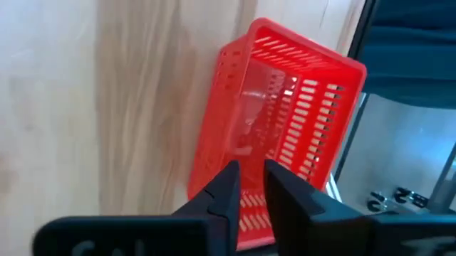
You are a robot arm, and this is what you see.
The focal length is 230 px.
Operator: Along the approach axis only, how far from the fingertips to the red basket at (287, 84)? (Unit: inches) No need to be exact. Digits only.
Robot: 5
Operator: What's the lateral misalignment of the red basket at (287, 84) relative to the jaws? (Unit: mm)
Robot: 43 right
